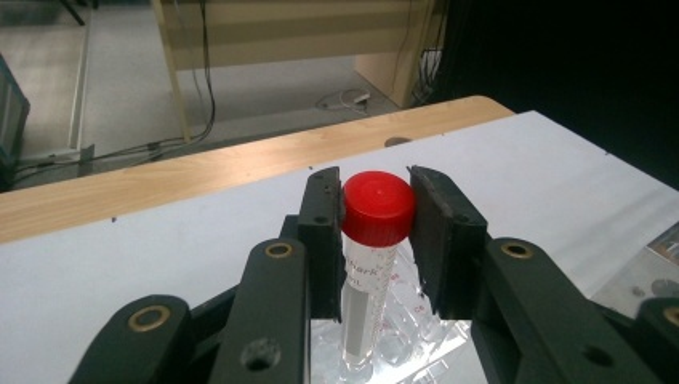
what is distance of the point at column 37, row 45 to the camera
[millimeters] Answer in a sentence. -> Relative to the camera, the point at column 37, row 45 sits at a depth of 2232 mm.
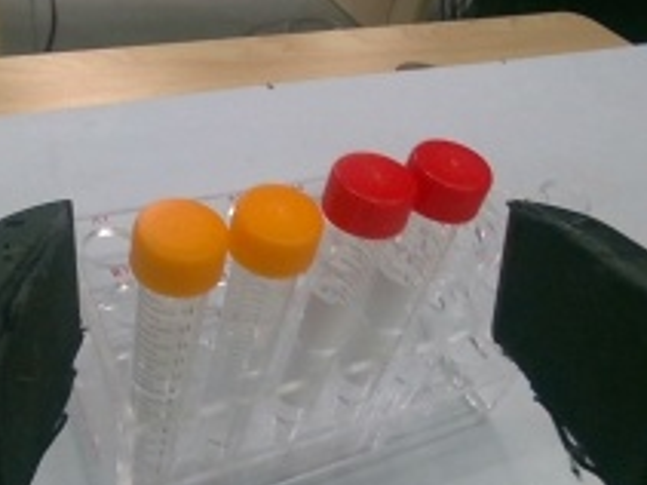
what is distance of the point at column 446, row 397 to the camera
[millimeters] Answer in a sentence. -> Relative to the camera, the point at column 446, row 397 sits at a depth of 250 mm.
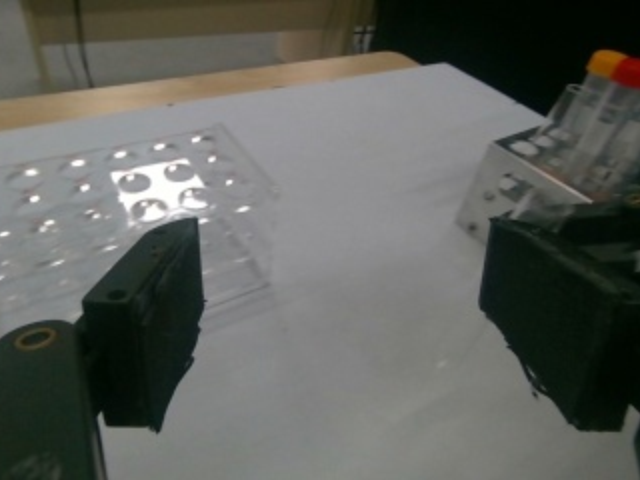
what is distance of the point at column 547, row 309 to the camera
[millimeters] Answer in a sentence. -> Relative to the camera, the point at column 547, row 309 sits at a depth of 84 mm.
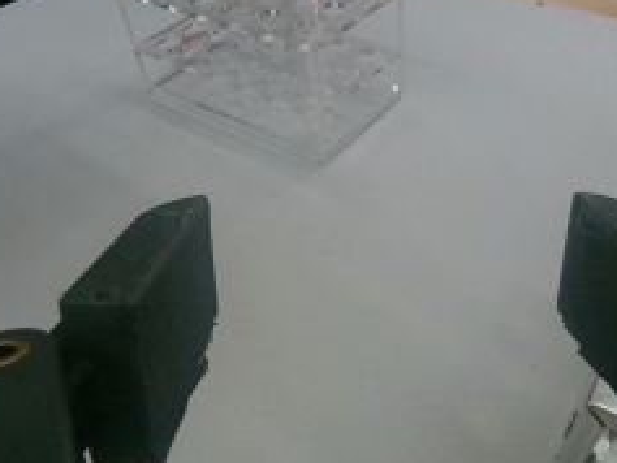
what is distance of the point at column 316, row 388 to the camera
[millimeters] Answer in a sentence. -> Relative to the camera, the point at column 316, row 388 sits at a depth of 222 mm.
